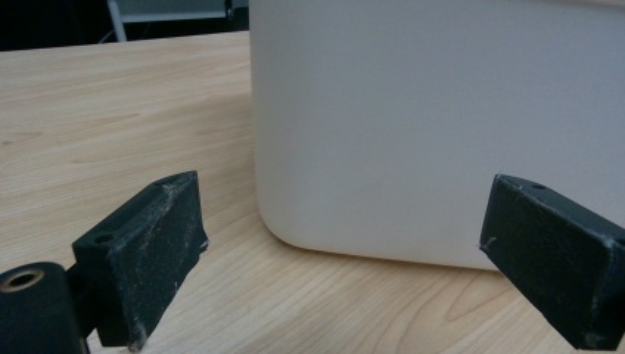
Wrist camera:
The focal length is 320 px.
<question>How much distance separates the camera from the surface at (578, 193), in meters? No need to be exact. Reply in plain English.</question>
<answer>The surface at (578, 193) has a depth from the camera of 0.15 m.</answer>
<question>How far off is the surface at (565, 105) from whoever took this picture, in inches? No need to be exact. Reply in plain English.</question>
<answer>The estimated depth of the surface at (565, 105) from the camera is 5 in.</answer>
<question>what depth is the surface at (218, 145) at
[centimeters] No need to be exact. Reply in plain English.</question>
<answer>Measured from the camera, the surface at (218, 145) is 26 cm away.</answer>
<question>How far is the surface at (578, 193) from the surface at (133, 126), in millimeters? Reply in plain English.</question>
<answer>The distance separating the surface at (578, 193) and the surface at (133, 126) is roughly 312 mm.</answer>
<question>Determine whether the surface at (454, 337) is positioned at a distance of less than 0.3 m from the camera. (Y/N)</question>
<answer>Y</answer>
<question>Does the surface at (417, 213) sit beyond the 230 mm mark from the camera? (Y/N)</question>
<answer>N</answer>
